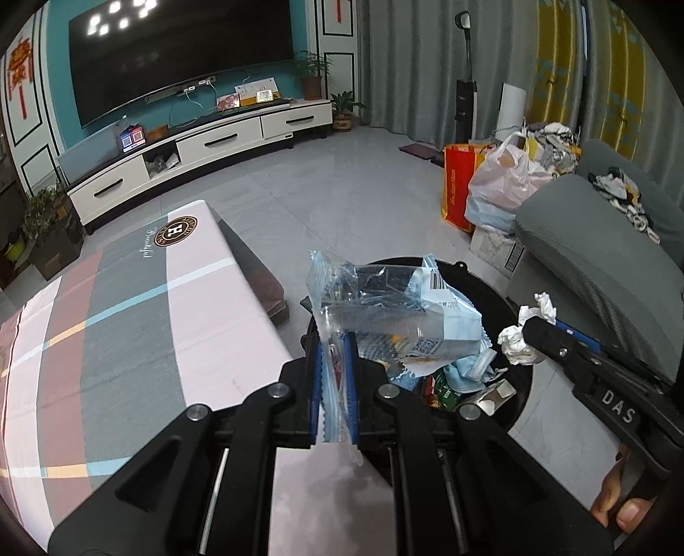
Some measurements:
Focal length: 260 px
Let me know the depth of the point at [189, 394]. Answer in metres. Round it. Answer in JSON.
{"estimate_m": 0.19}
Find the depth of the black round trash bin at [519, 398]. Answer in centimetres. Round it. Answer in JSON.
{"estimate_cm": 18}
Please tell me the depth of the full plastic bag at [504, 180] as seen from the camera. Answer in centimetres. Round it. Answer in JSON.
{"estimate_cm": 66}
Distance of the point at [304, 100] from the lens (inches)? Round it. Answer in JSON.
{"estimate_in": 70}
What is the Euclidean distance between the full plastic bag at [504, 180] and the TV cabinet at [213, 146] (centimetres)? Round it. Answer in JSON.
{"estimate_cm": 166}
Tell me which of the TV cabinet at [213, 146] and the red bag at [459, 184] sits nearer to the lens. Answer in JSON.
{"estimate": "red bag"}
